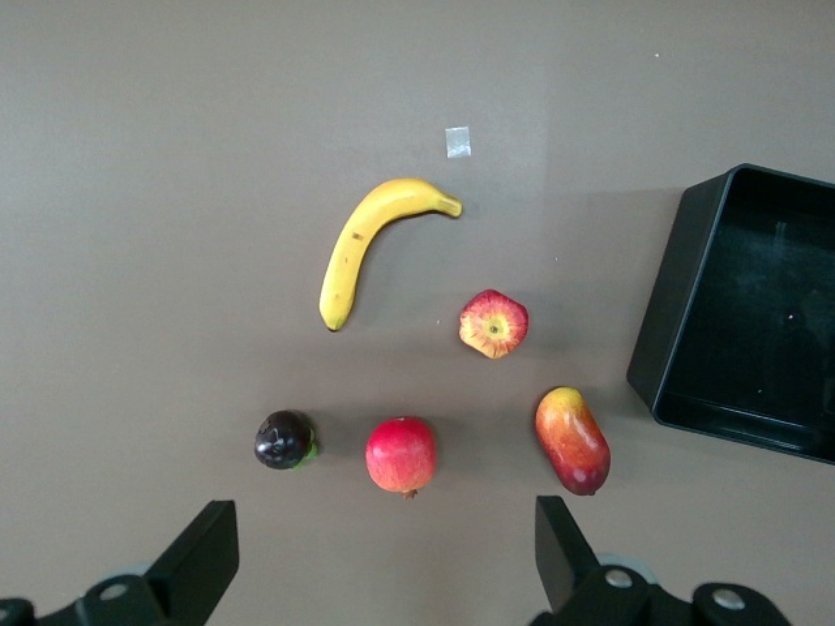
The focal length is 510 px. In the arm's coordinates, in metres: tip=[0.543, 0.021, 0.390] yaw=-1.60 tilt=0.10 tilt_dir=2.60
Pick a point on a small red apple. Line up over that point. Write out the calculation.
Small red apple: at (493, 320)
Where the gripper would land: (430, 311)
Offset right in the picture ≈ 0.063 m
Offset up in the picture ≈ 0.001 m
Picture right, in the arm's axes = (cos(yaw), sin(yaw)) = (cos(-1.60), sin(-1.60)) = (-0.029, -1.000)
Picture up, in the arm's axes = (-sin(yaw), cos(yaw)) = (1.000, -0.029)
Move = offset right × picture right + offset up × picture up = 0.063 × (-0.029, -1.000) + 0.001 × (1.000, -0.029) = (-0.001, -0.063) m
Goal = tip + move = (0.543, 0.021) + (-0.001, -0.063) = (0.542, -0.042) m
Distance to move = √((-0.001)² + (-0.063)²) = 0.063 m
Already lined up (within 0.02 m)? 0.063 ≥ 0.02, so no
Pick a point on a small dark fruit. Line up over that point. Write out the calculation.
Small dark fruit: at (285, 437)
Where the gripper would land: (430, 311)
Offset right in the picture ≈ -0.151 m
Offset up in the picture ≈ -0.122 m
Picture right, in the arm's axes = (cos(yaw), sin(yaw)) = (cos(-1.60), sin(-1.60)) = (-0.029, -1.000)
Picture up, in the arm's axes = (-sin(yaw), cos(yaw)) = (1.000, -0.029)
Move = offset right × picture right + offset up × picture up = -0.151 × (-0.029, -1.000) + (-0.122) × (1.000, -0.029) = (-0.118, 0.155) m
Goal = tip + move = (0.543, 0.021) + (-0.118, 0.155) = (0.425, 0.176) m
Distance to move = √((-0.118)² + 0.155²) = 0.195 m
Already lined up (within 0.02 m)? 0.195 ≥ 0.02, so no
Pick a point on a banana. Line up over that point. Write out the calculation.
Banana: at (398, 198)
Where the gripper would land: (430, 311)
Offset right in the picture ≈ -0.029 m
Offset up in the picture ≈ 0.119 m
Picture right, in the arm's axes = (cos(yaw), sin(yaw)) = (cos(-1.60), sin(-1.60)) = (-0.029, -1.000)
Picture up, in the arm's axes = (-sin(yaw), cos(yaw)) = (1.000, -0.029)
Move = offset right × picture right + offset up × picture up = -0.029 × (-0.029, -1.000) + 0.119 × (1.000, -0.029) = (0.120, 0.026) m
Goal = tip + move = (0.543, 0.021) + (0.120, 0.026) = (0.663, 0.047) m
Distance to move = √(0.120² + 0.026²) = 0.123 m
Already lined up (within 0.02 m)? 0.123 ≥ 0.02, so no
